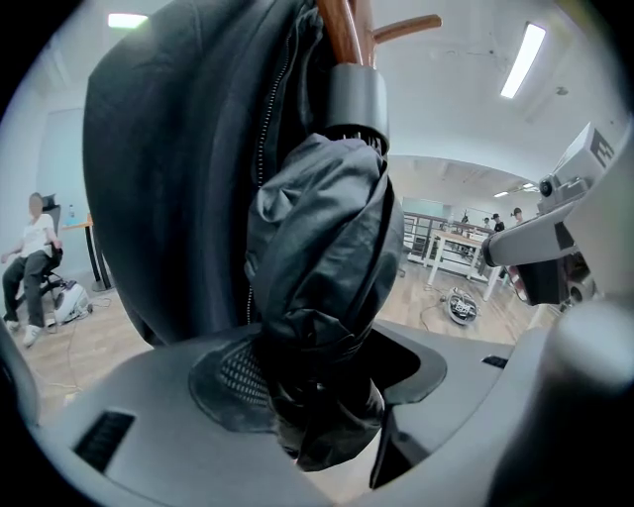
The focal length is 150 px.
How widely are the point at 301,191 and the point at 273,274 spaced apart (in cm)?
3.7

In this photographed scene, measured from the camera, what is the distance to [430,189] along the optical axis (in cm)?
302.8

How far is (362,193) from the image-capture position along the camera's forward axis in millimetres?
57

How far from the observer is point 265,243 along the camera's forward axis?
0.217 ft

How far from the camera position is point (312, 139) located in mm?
64

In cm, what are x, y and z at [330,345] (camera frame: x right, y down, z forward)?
(0.6, 4.1, 6.0)

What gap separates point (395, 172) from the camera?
344.3 cm

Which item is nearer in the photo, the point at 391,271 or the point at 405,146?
the point at 391,271

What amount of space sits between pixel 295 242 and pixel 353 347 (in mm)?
55

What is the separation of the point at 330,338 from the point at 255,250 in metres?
0.05

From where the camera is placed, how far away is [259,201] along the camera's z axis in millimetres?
67

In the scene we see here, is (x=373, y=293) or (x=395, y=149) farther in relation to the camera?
(x=395, y=149)

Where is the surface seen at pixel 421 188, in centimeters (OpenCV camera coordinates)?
(261.8, -161.0, 316.0)

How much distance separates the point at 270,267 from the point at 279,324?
0.03 m

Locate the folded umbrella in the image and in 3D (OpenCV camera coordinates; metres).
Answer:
[322,249], at (0.002, -0.001, 0.059)

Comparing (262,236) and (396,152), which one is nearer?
(262,236)

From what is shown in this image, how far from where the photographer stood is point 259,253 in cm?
7.0

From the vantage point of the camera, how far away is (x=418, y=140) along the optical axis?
222.5 centimetres
